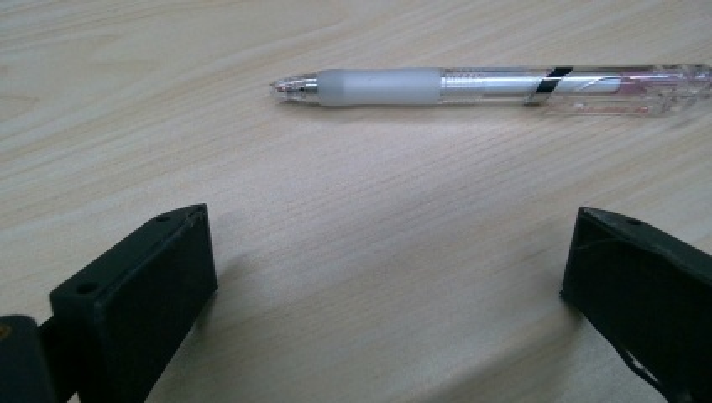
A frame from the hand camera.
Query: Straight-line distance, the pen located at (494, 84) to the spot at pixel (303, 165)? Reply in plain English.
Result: 6.7 centimetres
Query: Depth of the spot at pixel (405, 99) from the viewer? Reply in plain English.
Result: It's 12.0 centimetres away.
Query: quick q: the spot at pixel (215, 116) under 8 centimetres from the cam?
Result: No
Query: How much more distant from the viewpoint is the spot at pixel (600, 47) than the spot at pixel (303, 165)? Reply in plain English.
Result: I'd say 2.1 centimetres.
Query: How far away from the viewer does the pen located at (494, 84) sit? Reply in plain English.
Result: Looks like 11.8 centimetres.
